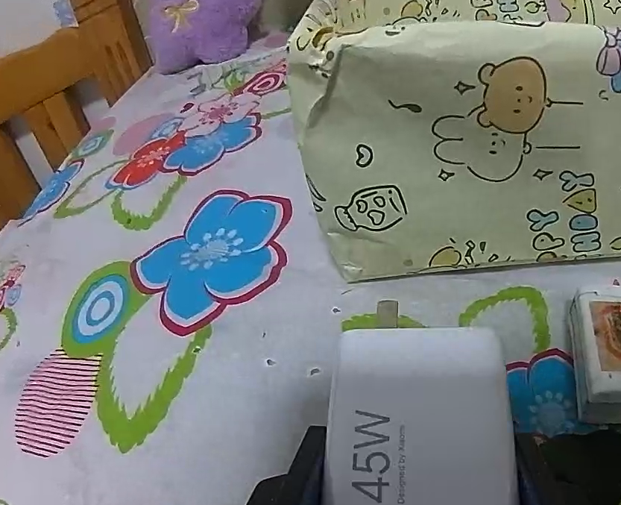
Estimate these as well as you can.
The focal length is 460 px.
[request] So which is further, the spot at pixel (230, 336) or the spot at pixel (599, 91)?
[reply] The spot at pixel (230, 336) is the more distant one.
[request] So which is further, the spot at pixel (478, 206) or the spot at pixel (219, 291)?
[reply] The spot at pixel (219, 291) is the more distant one.
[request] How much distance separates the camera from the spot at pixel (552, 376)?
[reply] Estimated at 13.2 cm.
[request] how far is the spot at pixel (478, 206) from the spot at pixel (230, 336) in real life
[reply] Straight line: 10.7 cm.
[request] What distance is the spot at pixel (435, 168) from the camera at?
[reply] Its depth is about 13.8 cm.
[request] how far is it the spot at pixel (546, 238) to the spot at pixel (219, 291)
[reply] Best guess: 13.8 cm.
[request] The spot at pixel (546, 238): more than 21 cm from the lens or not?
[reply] no
